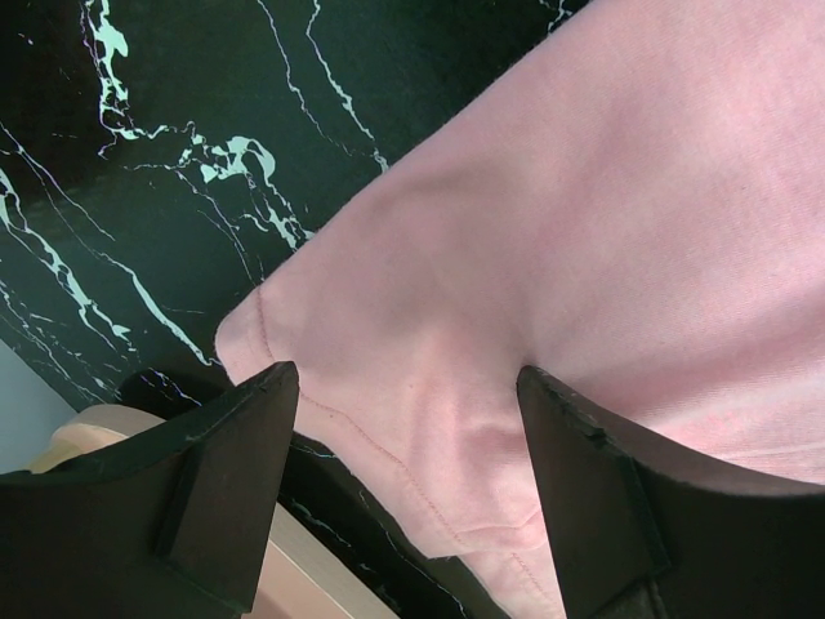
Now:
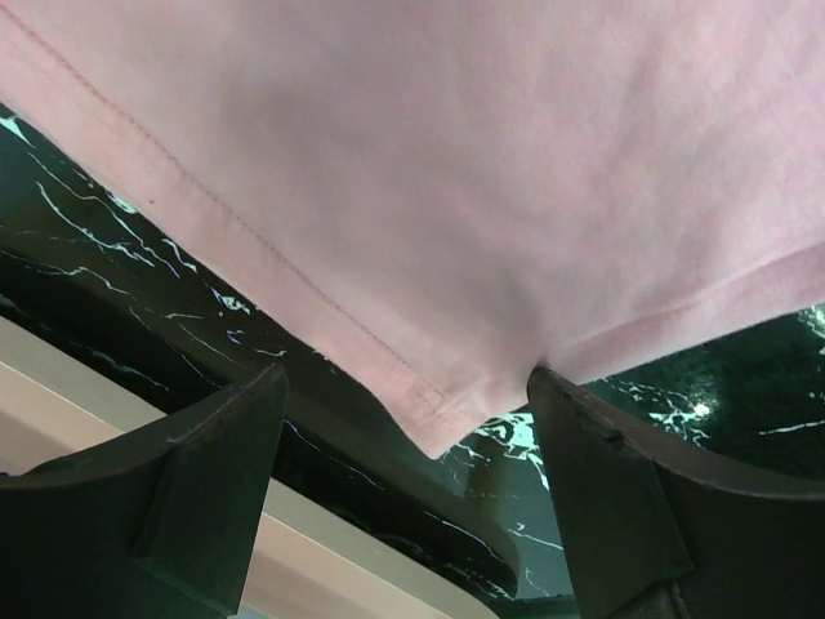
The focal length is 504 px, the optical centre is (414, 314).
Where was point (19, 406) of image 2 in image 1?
hidden
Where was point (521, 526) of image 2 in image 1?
out of view
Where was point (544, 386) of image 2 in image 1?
on the gripper
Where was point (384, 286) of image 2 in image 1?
hidden
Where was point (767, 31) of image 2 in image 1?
out of view
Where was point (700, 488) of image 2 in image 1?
on the gripper
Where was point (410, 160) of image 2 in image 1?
hidden
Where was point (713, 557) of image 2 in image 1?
on the gripper
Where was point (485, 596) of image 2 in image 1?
out of view
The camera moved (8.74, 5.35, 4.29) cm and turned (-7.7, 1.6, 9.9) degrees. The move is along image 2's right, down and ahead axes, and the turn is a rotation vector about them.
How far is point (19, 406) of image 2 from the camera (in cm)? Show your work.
Same point in image 1: hidden, so can't triangulate
Depth ≈ 20.6 cm
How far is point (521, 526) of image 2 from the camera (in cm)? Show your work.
Same point in image 1: out of view, so can't triangulate
Depth ≈ 21.7 cm
